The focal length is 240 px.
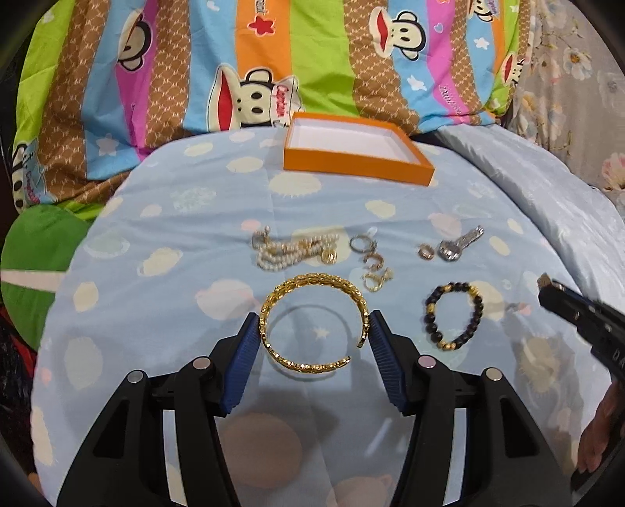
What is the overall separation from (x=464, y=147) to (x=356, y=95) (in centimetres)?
28.2

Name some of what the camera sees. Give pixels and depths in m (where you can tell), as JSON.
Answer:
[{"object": "bright striped monkey-print quilt", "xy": [195, 78], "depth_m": 0.383}, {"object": "silver watch", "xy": [459, 244], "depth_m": 0.220}, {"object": "pale blue spotted sheet", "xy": [176, 273], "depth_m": 0.175}, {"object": "black bead bracelet", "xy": [453, 318]}, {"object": "gold bangle", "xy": [314, 368]}, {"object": "gold ring", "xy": [426, 250]}]

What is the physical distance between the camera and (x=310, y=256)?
0.200 meters

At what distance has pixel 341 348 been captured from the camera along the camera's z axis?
0.479 feet

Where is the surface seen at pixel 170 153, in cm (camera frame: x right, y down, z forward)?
(-24.3, -17.1, 33.3)

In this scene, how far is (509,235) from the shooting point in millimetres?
249

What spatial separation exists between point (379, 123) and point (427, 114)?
17.5cm

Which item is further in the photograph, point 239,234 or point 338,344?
point 239,234

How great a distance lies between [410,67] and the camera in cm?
49.1

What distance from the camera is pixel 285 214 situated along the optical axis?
0.765 feet

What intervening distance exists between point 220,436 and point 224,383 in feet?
0.242

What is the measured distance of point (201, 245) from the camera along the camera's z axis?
19.8 centimetres

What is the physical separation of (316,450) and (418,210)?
255mm

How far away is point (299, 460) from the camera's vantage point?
0.315ft

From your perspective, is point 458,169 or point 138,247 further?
point 458,169

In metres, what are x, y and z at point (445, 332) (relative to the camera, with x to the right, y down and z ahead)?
(0.101, 0.060, 0.154)

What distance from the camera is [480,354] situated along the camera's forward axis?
14.0cm

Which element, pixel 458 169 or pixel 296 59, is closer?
pixel 458 169
